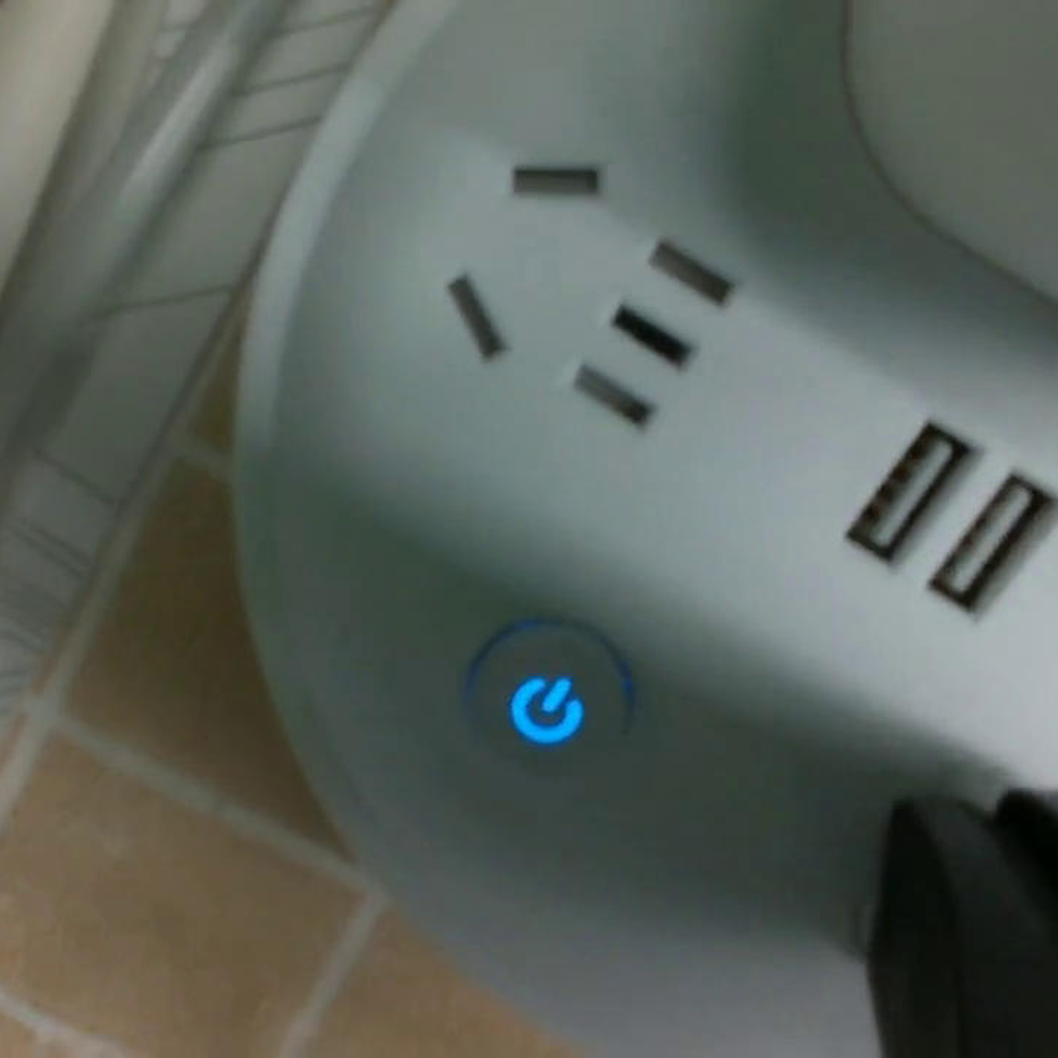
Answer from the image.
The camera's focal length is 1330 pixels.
How broad is the blue-lit power button at [548, 678] (millimeters)? Roughly is fine. Just the number. Answer: 16
Estimate how far from the lens the blue-lit power button at [548, 678] is. [millimeters] Roughly is fine. Just the number. Answer: 125
